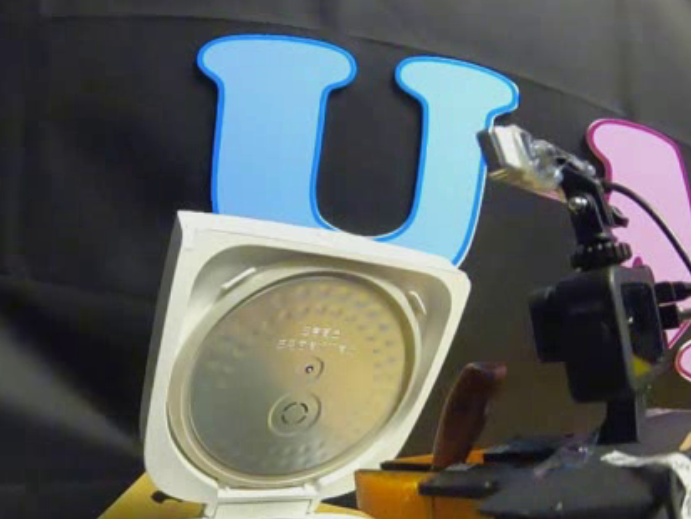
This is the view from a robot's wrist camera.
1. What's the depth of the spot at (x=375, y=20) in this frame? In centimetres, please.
54cm
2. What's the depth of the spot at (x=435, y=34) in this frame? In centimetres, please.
54cm
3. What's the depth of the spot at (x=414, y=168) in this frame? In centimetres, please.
56cm
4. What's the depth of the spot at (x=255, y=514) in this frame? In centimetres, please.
39cm
